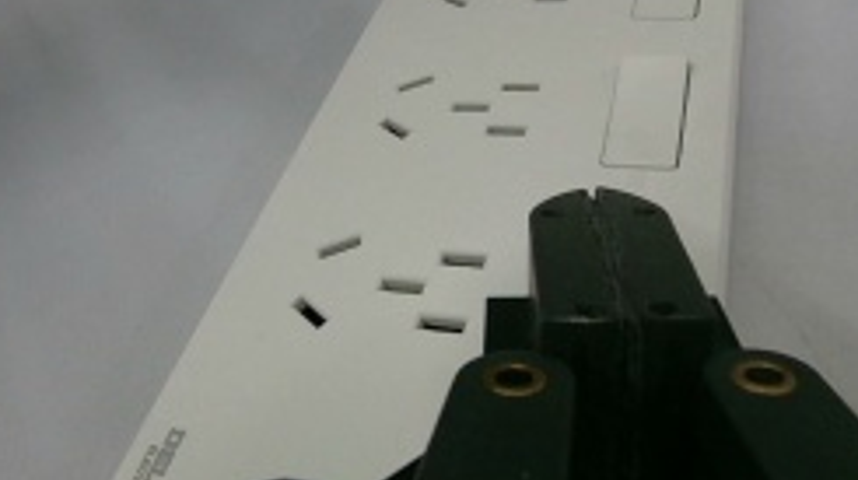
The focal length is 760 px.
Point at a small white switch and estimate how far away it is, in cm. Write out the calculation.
Position in the image: (646, 120)
Endpoints: (615, 108), (681, 116)
Size in pixels = sqrt((681 - 615)^2 + (116 - 108)^2) = 66 px
Real size: about 1.2 cm
Distance from the camera = focal length * real size / size in pixels = 760 * 1.2 / 66 = 13.8 cm
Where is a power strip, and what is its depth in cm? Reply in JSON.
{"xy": [537, 78], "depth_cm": 15.6}
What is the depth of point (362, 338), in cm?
12.1
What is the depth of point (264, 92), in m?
0.21
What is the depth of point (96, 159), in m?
0.20
